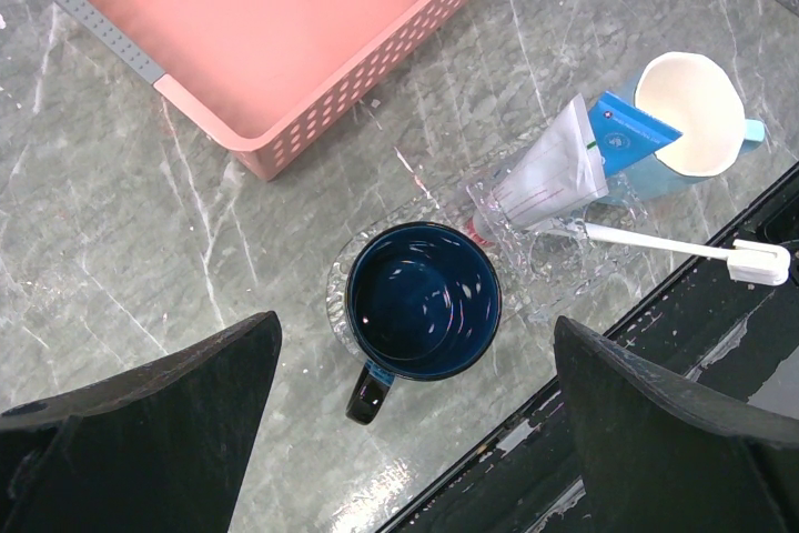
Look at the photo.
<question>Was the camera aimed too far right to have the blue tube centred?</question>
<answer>no</answer>
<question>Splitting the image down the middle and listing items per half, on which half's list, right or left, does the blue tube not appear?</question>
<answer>left</answer>
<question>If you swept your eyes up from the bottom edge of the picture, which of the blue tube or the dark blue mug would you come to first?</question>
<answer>the dark blue mug</answer>
